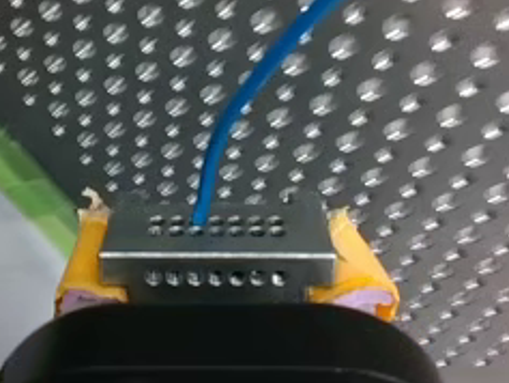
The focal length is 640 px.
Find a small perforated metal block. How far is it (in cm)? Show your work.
Pixel: (250, 259)
Opposite edges: (101, 250), (331, 247)
Size in the image = √((331 - 101)² + (250 - 247)²) = 230 px
Actual size ≈ 3.9 cm
Distance from the camera = focal length · actual size / size in the image = 640 · 3.9 / 230 = 10.9 cm
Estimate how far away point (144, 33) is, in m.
0.248
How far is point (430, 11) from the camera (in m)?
0.201
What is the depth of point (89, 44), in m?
0.263
